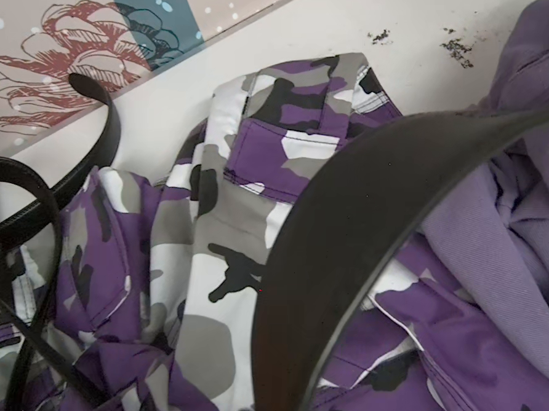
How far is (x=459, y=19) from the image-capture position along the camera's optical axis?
1.659 feet

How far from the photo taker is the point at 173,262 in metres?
0.353

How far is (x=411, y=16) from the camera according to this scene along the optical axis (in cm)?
52.3

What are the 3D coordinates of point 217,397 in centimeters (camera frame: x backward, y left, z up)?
(-28.9, 4.0, -12.4)

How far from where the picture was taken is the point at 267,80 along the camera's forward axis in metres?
0.408

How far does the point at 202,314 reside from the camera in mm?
283

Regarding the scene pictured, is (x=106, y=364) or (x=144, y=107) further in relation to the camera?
(x=144, y=107)

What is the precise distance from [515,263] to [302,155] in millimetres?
179

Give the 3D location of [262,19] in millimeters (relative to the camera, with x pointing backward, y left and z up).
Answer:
(-578, 17, 246)

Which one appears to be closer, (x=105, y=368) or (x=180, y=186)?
(x=105, y=368)

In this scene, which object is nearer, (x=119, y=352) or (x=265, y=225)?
(x=119, y=352)

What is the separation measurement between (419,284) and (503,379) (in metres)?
0.080

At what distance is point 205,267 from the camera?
0.295 metres

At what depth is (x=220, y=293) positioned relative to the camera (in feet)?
0.959

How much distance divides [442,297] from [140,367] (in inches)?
9.03

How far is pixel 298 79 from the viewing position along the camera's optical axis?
412 millimetres

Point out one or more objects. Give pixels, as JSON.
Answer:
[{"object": "belt", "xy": [323, 228]}]

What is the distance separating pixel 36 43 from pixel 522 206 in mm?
553
